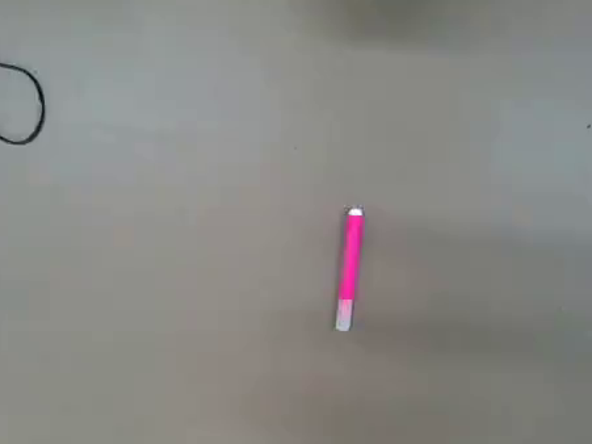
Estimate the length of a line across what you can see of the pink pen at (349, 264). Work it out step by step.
True size ≈ 13.5 cm
Edge pixels: (342, 331), (356, 207)
Apparent size = sqrt((356 - 342)^2 + (331 - 207)^2) = 125 px
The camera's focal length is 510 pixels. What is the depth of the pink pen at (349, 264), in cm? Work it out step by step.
Distance from the camera = focal length * true size / apparent size = 510 * 13.5 / 125 = 55.1 cm
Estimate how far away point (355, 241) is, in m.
0.54
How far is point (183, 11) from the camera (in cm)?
49.7
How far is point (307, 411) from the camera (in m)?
0.60
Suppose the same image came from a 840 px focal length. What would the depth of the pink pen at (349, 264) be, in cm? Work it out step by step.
Distance from the camera = focal length * true size / apparent size = 840 * 13.5 / 125 = 90.7 cm
